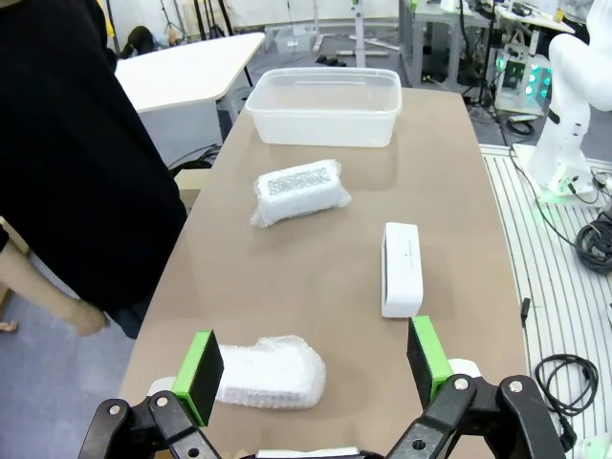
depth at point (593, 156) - 73.8 in
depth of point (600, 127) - 83.2 in
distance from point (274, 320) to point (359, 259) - 6.6 in
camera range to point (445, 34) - 89.0 in
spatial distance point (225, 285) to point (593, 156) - 104.6 in
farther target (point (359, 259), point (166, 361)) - point (359, 259)
